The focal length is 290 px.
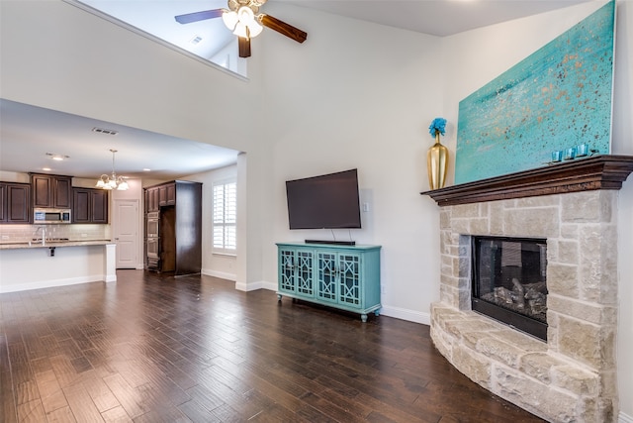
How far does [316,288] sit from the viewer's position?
13.2 ft

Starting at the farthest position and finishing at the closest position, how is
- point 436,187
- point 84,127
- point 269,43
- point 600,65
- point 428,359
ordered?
point 269,43 > point 84,127 > point 436,187 > point 428,359 > point 600,65

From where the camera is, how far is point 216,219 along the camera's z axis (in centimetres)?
672

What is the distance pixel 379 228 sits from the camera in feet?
12.5

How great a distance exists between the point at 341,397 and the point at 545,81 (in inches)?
108

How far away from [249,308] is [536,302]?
132 inches

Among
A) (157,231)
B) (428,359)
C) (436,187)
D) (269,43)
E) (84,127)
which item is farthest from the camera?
(157,231)

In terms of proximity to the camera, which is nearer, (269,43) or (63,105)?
(63,105)

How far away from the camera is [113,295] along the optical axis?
16.2 ft

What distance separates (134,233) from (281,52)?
21.7ft

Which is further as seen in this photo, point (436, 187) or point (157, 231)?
point (157, 231)

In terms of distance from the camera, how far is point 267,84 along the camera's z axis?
17.6 ft

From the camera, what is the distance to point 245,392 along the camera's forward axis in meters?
2.06

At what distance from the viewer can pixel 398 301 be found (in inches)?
143

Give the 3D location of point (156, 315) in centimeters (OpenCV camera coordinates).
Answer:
(-215, 140, 385)

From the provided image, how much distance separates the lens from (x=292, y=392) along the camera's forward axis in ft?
6.73

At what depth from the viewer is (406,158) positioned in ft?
11.6

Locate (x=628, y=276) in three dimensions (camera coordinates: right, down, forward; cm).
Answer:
(178, 37, 162)

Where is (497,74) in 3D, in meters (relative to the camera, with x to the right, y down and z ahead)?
(1.71, -1.28, 2.68)

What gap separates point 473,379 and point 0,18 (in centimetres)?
544

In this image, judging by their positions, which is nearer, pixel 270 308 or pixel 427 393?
pixel 427 393

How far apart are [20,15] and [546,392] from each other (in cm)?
560

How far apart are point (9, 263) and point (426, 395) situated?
23.8 feet
